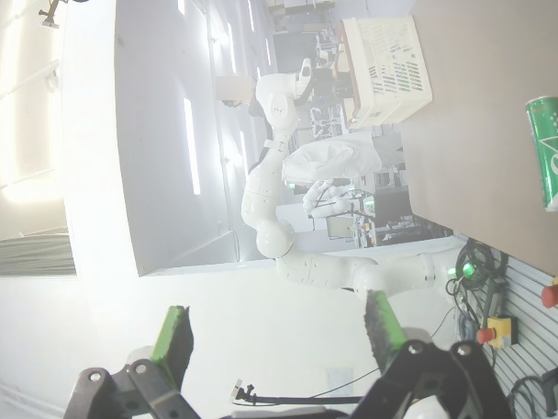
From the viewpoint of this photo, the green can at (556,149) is 0.28 m away.
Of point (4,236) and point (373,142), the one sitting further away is point (4,236).
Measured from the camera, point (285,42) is 6.15 m away.
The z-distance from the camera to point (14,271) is 2.47 m.
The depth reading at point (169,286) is 2.04 m.
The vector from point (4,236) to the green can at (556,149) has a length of 4.51 m.
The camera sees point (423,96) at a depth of 0.75 m.
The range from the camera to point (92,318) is 2.17 m.
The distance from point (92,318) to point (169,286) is 0.81 m.
